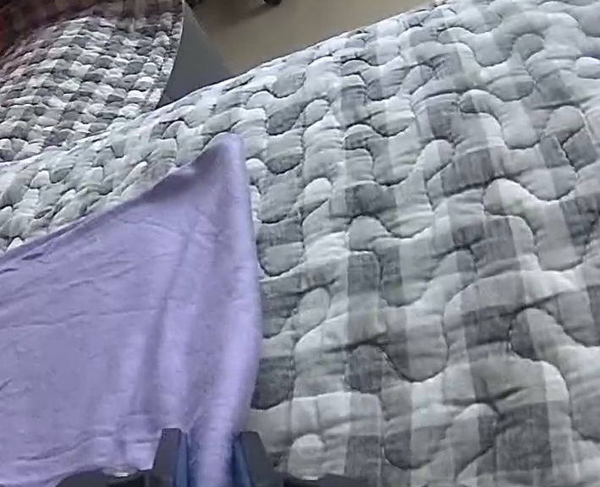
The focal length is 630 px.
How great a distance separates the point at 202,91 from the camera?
0.342m

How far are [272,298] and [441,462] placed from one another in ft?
0.275

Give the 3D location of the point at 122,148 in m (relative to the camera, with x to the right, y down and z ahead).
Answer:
(-0.092, -0.051, 0.320)

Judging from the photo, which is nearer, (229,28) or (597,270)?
(597,270)

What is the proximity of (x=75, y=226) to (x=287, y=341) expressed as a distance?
131 mm

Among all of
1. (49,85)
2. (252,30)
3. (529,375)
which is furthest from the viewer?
(252,30)

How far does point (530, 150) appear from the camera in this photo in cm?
19.6

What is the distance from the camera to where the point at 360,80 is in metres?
0.266

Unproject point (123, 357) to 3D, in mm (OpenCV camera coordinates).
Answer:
(-60, 39, 207)

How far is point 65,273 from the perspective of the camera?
0.251 meters

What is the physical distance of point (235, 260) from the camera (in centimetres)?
21.4

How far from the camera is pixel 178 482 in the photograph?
10.1 cm

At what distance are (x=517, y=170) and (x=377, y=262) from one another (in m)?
0.055

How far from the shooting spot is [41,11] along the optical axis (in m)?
0.667

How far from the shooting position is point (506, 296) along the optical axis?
166mm

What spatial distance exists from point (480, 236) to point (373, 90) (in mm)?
97

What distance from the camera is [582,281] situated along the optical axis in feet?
0.519

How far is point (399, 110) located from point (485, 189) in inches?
2.31

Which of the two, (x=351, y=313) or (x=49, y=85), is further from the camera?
(x=49, y=85)

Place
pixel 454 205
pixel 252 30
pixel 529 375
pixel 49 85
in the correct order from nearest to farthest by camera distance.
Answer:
pixel 529 375
pixel 454 205
pixel 49 85
pixel 252 30

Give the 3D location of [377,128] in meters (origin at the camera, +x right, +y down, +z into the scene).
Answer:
(0.030, -0.044, 0.239)

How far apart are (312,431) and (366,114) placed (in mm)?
132

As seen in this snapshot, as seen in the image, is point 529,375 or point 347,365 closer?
point 529,375
